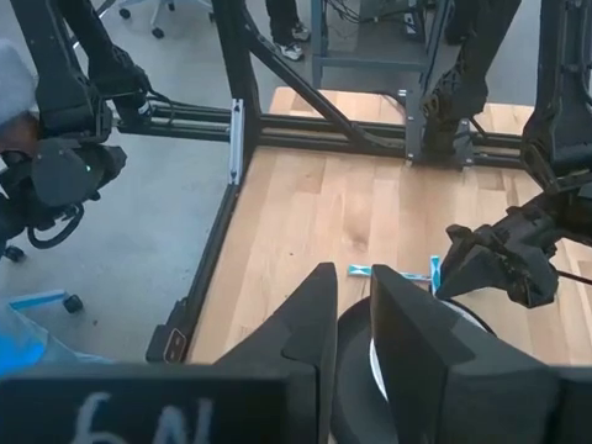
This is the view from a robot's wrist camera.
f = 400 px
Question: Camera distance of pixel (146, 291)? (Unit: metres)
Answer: 1.573 m

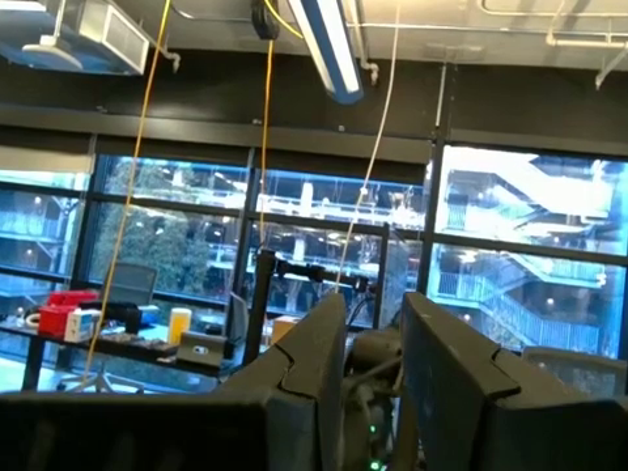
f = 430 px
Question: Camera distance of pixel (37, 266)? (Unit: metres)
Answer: 4.222 m

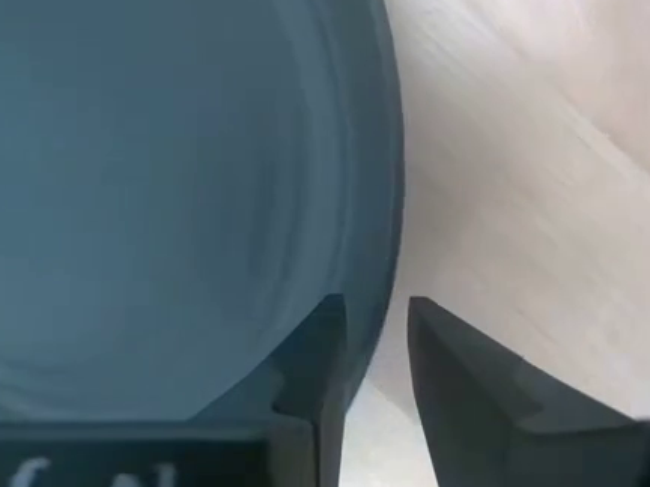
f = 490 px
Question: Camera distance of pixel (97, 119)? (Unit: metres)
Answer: 0.129 m

